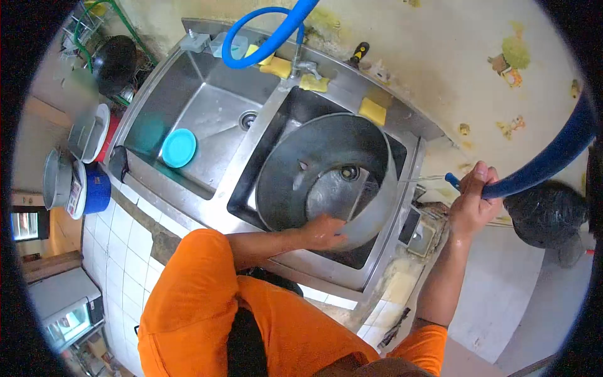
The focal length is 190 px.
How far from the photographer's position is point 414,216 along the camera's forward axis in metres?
1.29

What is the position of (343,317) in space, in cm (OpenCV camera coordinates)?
(32.4, 115.2, 145.4)

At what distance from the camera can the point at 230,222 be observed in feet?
1.78

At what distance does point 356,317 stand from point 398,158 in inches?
61.12

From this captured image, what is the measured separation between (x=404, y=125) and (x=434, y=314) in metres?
0.66

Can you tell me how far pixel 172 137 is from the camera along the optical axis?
0.79 metres

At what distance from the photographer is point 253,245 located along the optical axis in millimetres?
364

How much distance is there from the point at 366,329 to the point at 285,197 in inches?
65.94

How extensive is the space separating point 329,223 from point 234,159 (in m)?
0.35

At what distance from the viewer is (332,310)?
4.757ft

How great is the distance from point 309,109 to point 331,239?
651mm

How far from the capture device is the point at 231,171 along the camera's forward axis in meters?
0.56

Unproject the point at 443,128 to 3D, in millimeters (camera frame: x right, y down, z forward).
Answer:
(520, -238, 577)

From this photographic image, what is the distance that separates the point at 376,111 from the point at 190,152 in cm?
84.6

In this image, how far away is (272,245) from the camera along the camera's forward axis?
1.259 feet

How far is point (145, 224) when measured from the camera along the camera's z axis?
1.21m

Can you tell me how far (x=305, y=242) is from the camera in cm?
41.6

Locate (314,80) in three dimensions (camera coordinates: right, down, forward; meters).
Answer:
(0.023, -0.396, 0.615)
